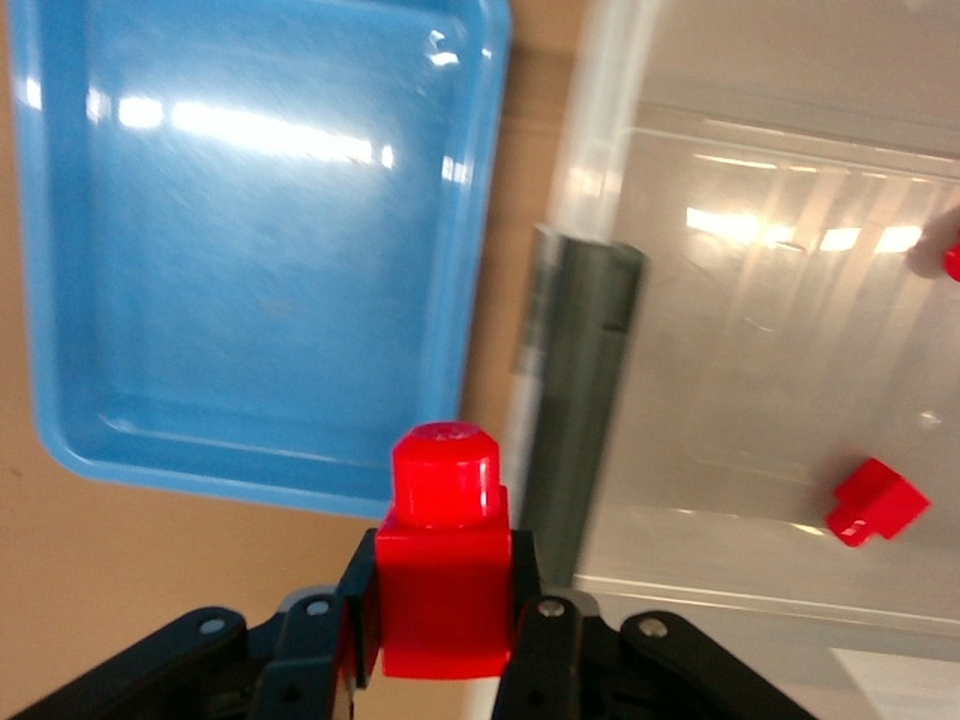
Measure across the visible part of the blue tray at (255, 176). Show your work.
Physical size ≈ 26.4 cm
Opposite edges: (27, 258), (477, 258)
Size in pixels = 477 - 27 = 450 px
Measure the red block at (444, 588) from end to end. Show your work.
Physical size ≈ 6.0 cm
Opposite edges: (441, 423), (446, 678)
Size in pixels = sqrt((446 - 441)^2 + (678 - 423)^2) = 255 px
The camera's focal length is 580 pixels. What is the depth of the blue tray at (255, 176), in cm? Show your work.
Distance = focal length * physical size / size in pixels = 580 * 26.4 / 450 = 34.0 cm
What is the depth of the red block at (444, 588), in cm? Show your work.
Distance = focal length * physical size / size in pixels = 580 * 6.0 / 255 = 13.6 cm
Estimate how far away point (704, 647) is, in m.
0.10
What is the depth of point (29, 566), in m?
0.42
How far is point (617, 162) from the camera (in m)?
0.19
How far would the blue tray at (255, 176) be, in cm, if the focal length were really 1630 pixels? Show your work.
Distance = focal length * physical size / size in pixels = 1630 * 26.4 / 450 = 95.6 cm
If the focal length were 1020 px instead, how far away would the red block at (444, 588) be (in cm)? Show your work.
Distance = focal length * physical size / size in pixels = 1020 * 6.0 / 255 = 24.0 cm
